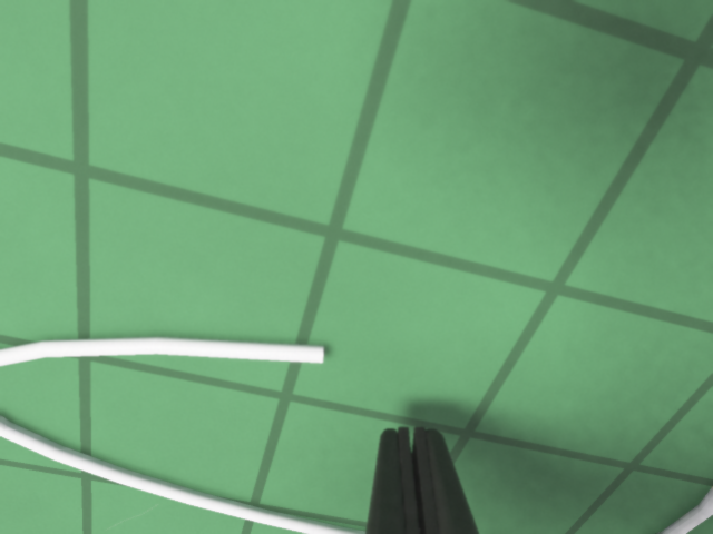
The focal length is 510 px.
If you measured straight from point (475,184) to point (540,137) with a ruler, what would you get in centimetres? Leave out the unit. 1.1
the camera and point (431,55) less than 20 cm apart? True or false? True
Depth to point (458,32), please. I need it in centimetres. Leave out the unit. 6.5
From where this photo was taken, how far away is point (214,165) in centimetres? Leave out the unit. 7.5
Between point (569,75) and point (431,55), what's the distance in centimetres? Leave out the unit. 1.9
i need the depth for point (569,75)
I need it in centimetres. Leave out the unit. 6.7
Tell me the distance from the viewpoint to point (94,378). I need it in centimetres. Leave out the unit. 9.9
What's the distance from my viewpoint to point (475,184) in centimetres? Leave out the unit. 7.6
